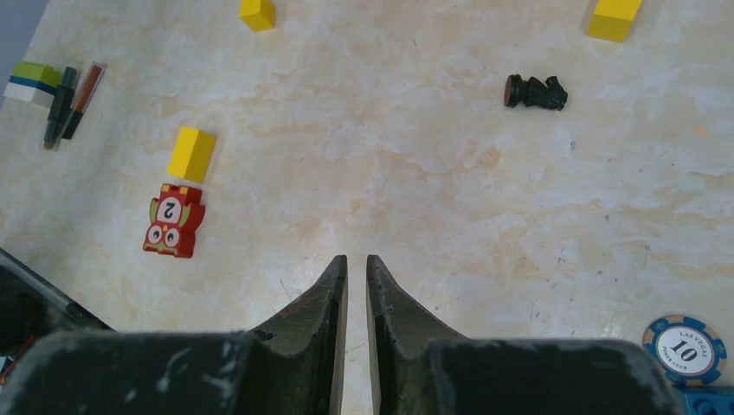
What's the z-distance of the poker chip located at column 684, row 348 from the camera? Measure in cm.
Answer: The poker chip located at column 684, row 348 sits about 22.2cm away.
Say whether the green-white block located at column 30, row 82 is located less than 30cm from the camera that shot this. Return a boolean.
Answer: False
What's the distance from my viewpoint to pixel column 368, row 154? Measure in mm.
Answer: Somewhere near 322mm.
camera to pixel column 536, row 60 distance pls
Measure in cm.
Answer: The depth is 28.7cm.
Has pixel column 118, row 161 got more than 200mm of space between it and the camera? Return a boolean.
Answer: True
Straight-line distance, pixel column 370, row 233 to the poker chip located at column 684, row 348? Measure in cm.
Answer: Around 21.6cm, point to point.
